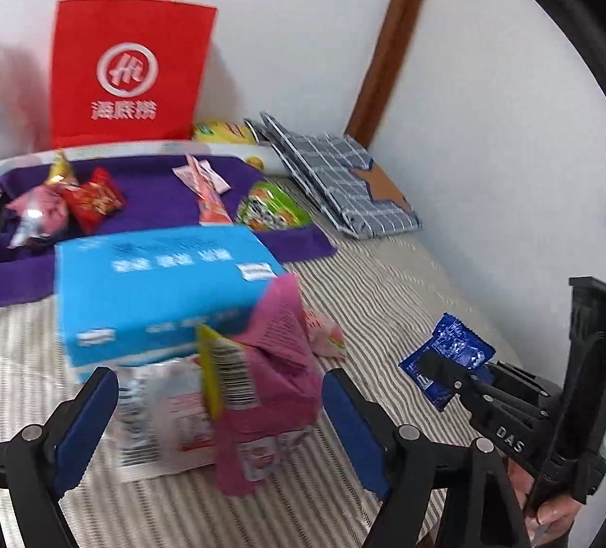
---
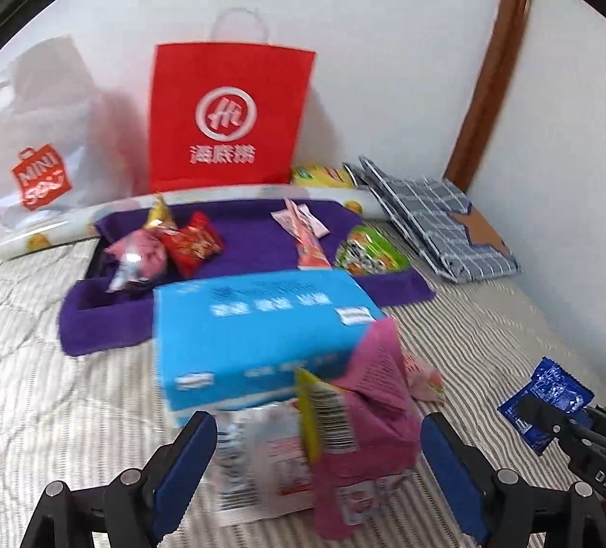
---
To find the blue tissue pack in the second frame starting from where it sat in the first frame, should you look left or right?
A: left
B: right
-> B: right
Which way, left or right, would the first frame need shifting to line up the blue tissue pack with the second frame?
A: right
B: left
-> A: right
